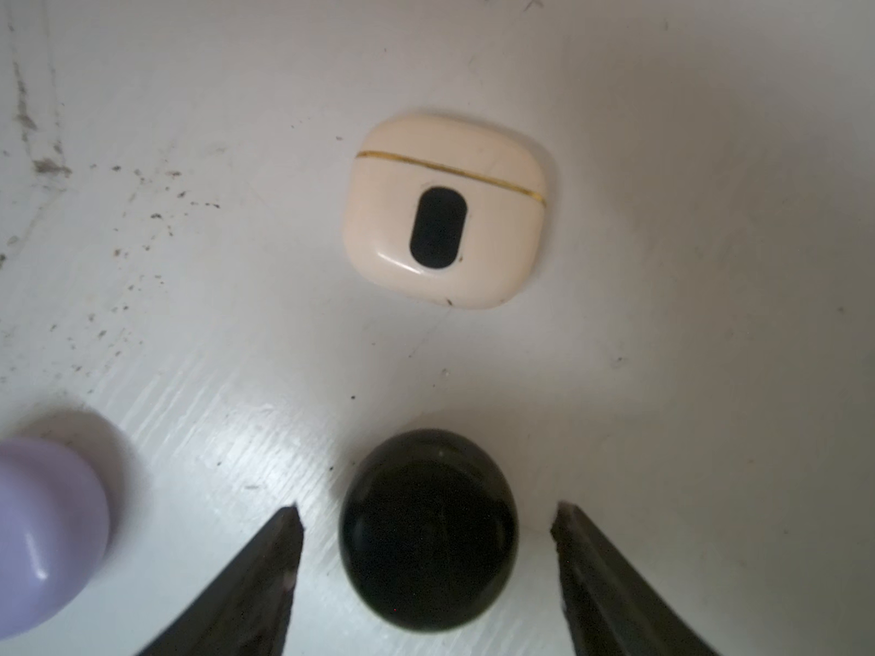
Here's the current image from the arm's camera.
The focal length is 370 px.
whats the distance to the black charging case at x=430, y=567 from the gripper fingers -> 0.012 m
